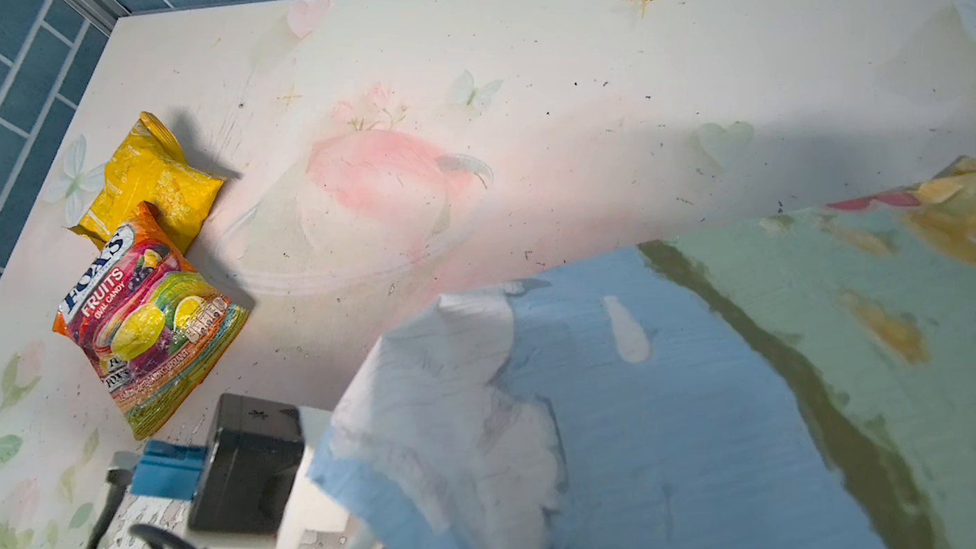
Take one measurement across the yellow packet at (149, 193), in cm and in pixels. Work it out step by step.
Real size: about 10.6 cm
Edge pixels: (104, 169), (203, 221)
Size in pixels = sqrt((203 - 104)^2 + (221 - 169)^2) = 112 px
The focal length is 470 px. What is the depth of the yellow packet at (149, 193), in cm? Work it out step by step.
Depth = focal length * real size / size in pixels = 470 * 10.6 / 112 = 44.5 cm
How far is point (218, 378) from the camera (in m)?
0.389
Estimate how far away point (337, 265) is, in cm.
38.6
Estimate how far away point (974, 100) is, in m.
0.280
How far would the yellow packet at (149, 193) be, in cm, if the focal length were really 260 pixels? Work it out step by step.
Depth = focal length * real size / size in pixels = 260 * 10.6 / 112 = 24.6 cm
